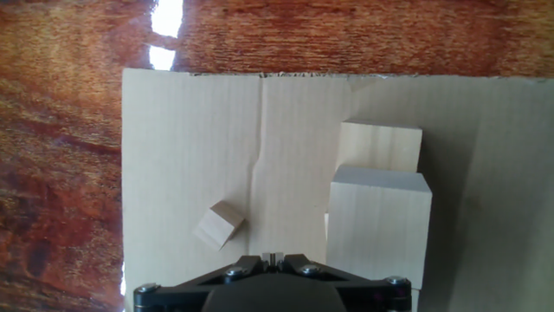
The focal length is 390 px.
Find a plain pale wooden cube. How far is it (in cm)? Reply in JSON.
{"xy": [222, 220], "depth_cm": 36.0}
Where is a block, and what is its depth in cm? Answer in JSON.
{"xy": [379, 199], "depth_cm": 23.7}
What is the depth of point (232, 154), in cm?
38.2
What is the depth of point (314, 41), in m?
0.356
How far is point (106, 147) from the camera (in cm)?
42.3
